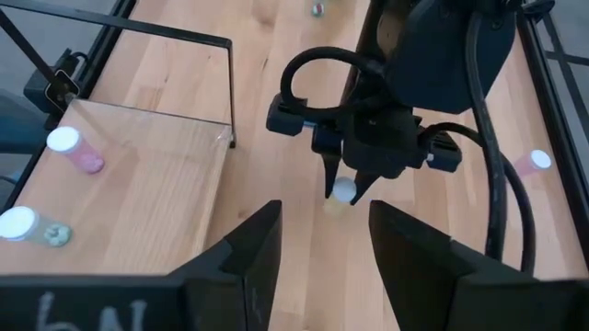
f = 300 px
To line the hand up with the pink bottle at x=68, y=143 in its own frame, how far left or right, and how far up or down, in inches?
left: 8.6 inches and down: 0.9 inches

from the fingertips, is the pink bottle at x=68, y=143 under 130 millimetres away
no

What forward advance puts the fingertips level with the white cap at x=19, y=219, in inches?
4.5 inches

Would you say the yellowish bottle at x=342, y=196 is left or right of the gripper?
right

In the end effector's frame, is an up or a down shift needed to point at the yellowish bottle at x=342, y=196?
down

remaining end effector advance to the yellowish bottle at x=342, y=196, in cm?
19.0 centimetres

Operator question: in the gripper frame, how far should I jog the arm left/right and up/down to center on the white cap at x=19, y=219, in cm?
left: 23.4 centimetres and down: 7.3 centimetres

